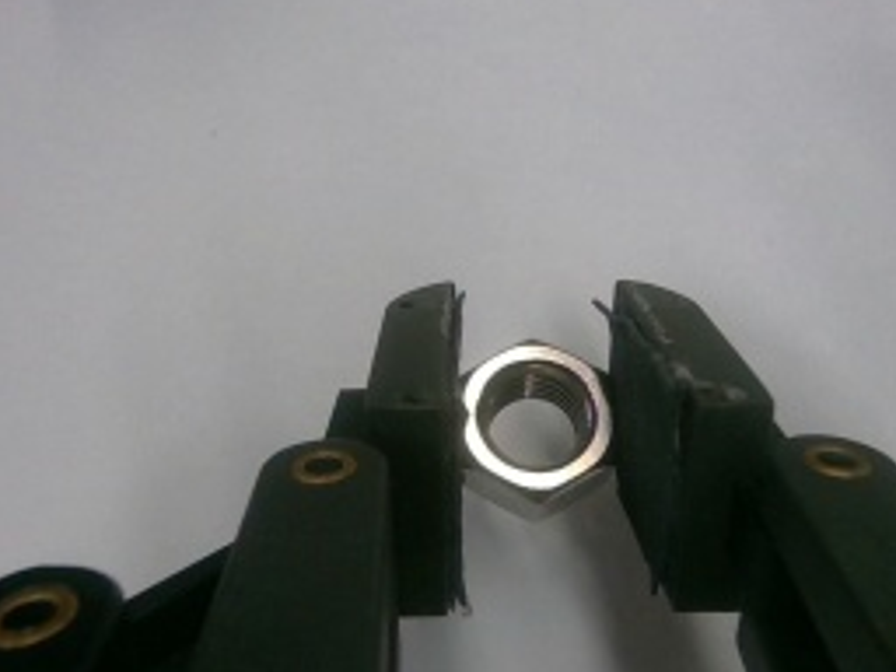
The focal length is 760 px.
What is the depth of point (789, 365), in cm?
12.0
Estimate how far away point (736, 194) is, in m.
0.136
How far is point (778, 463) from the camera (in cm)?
7.4
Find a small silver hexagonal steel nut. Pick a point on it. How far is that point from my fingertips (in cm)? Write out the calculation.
Where the fingertips would meet: pixel (542, 415), depth ≈ 11.2 cm
Small silver hexagonal steel nut: pixel (530, 372), depth ≈ 10.2 cm
Ahead = object depth − fingertip depth = 10.2 − 11.2 = -1.0 cm
Right of the fingertips ≈ -0.2 cm
Down from the fingertips ≈ -0.6 cm
Distance = √(ahead² + right² + down²) = √((-1.0)² + (-0.2)² + (-0.6)²) = 1.2 cm
